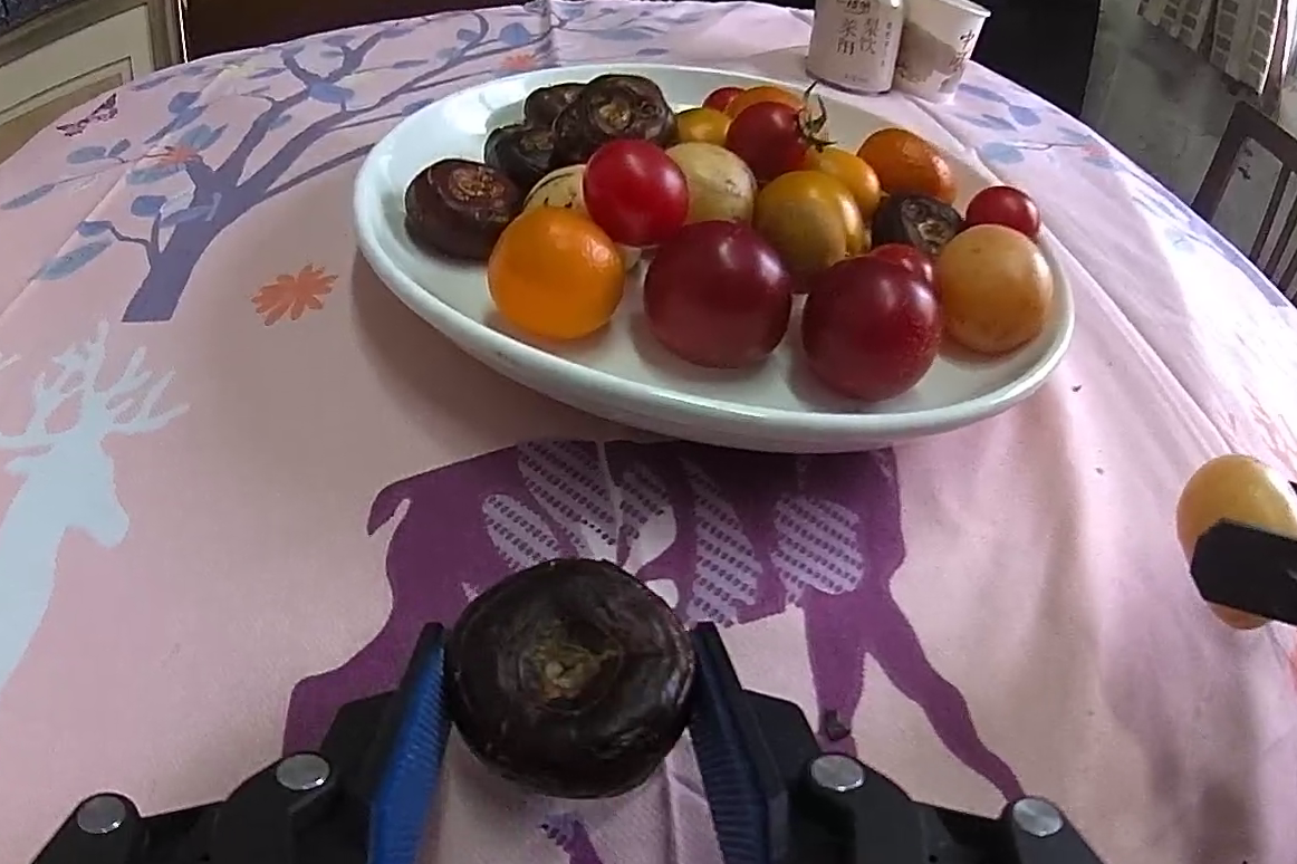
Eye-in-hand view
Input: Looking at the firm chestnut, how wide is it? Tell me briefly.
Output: Best guess: 4.0 centimetres.
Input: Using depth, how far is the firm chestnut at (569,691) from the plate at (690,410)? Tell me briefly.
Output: It's about 6.4 centimetres.
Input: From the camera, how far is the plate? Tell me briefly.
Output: Roughly 13.9 centimetres.
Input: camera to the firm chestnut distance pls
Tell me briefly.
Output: Estimated at 10.4 centimetres.
